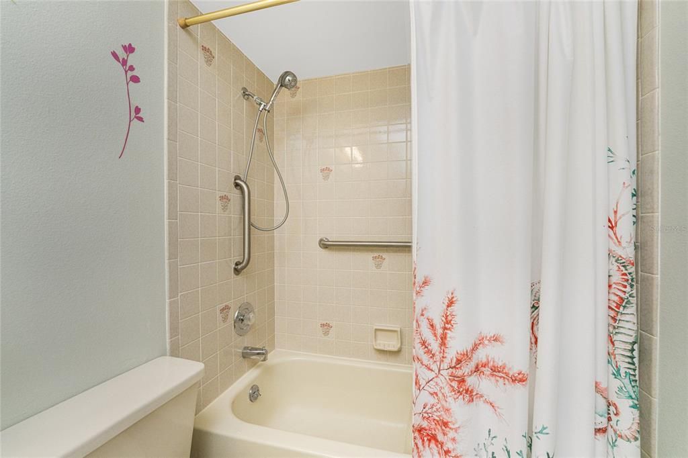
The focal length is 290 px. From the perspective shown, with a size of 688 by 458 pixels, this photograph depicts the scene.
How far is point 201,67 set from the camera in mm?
1168

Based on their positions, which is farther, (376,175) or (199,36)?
(376,175)

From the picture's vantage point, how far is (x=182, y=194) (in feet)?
3.49

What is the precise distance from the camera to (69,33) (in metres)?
0.72

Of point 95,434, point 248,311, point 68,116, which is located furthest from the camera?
point 248,311

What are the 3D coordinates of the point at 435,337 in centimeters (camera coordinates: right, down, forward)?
(22, 27, 71)

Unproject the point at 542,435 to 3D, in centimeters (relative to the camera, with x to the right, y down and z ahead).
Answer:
(44, 46, 64)

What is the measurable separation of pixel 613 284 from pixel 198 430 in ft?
4.42

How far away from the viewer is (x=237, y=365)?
1396 mm

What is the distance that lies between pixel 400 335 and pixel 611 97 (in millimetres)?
1309

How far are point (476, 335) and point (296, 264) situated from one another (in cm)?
123

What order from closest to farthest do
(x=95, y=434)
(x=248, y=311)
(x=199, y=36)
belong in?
(x=95, y=434)
(x=199, y=36)
(x=248, y=311)

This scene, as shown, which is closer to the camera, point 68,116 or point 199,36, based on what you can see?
point 68,116

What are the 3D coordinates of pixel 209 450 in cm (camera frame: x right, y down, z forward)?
(-48, 80, 103)

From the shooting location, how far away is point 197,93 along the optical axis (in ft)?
3.77

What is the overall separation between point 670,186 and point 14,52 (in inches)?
56.1

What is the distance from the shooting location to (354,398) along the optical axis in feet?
5.23

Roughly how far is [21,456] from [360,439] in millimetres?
1318

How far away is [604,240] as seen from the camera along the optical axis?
642mm

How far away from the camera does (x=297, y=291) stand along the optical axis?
1756 mm

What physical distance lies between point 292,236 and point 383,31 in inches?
45.5

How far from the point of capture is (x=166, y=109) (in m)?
1.00

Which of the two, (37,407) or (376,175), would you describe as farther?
(376,175)
